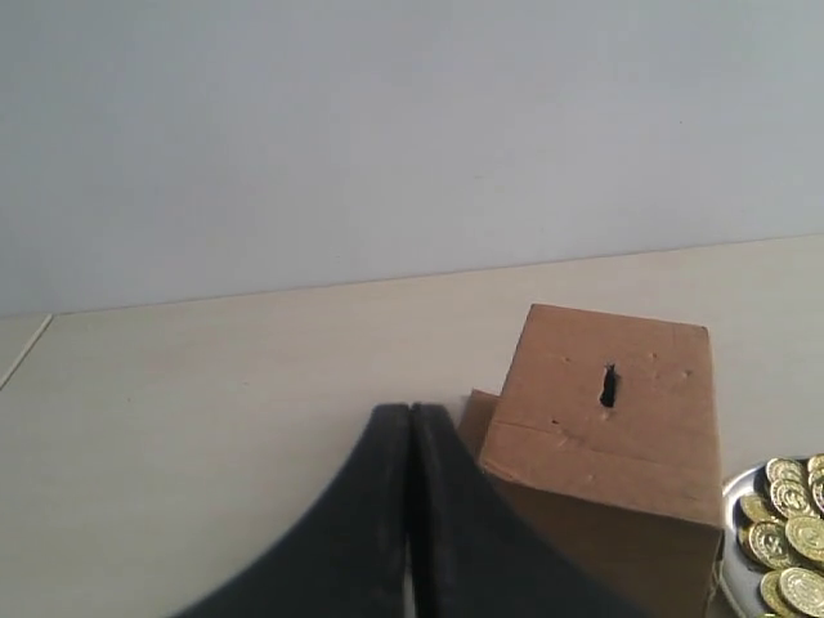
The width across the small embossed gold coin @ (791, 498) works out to 2.8 cm.
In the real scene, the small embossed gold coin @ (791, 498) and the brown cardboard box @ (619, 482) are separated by 18.2 cm, point to point.
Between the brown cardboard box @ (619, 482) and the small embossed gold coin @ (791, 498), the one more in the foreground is the brown cardboard box.
